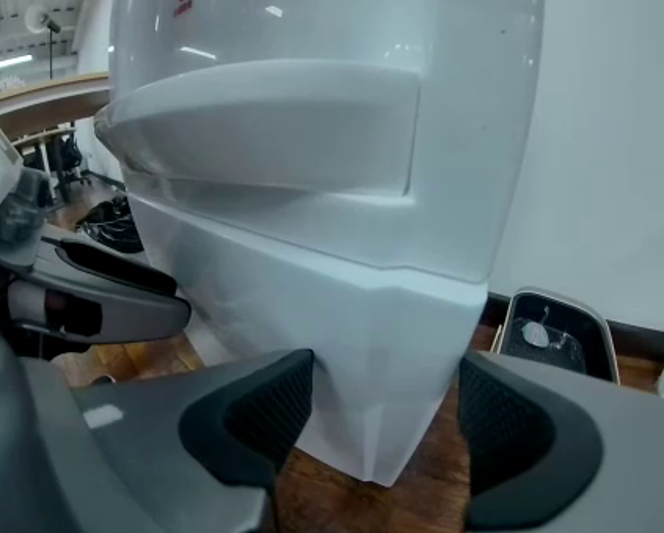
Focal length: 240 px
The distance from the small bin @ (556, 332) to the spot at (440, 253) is 0.401 m.
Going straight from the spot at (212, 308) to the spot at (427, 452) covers 0.355 m.
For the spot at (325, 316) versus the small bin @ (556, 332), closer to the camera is the spot at (325, 316).
